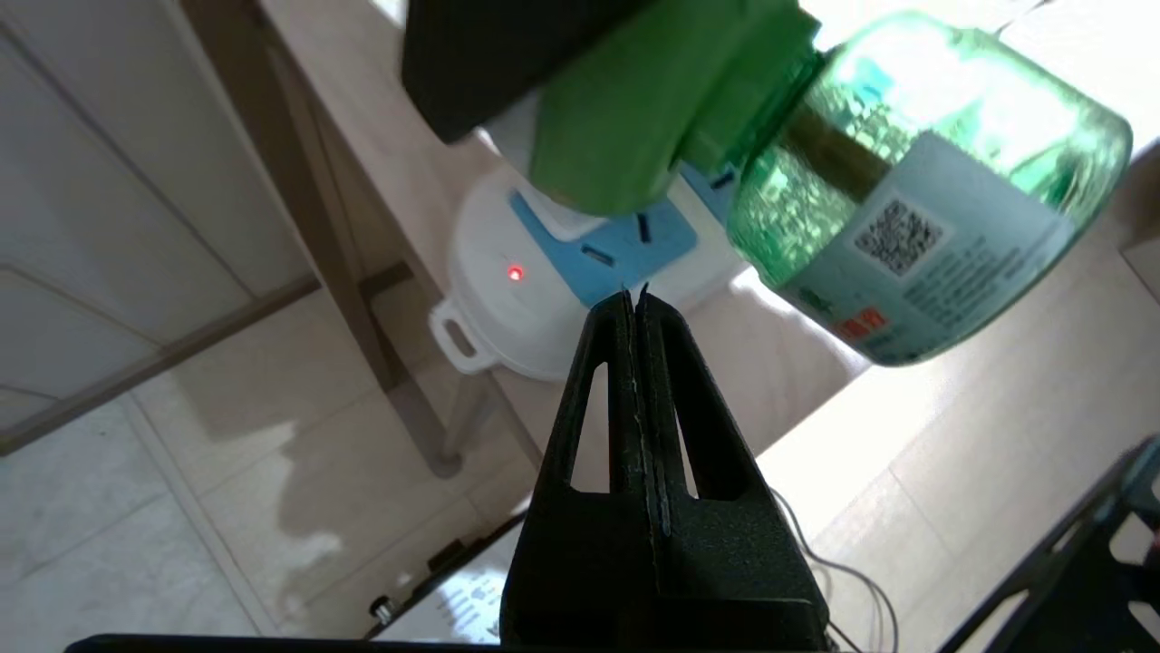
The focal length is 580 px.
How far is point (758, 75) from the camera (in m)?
0.09
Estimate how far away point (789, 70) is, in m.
0.09
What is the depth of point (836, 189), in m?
0.09
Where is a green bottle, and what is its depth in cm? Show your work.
Location: (928, 160)
Opposite edges: (610, 36), (1056, 261)
Size in the image = √((1056 - 610)² + (261 - 36)²) = 500 px
True size ≈ 7.0 cm
Distance = focal length × true size / size in the image = 580 × 7.0 / 500 = 8.1 cm
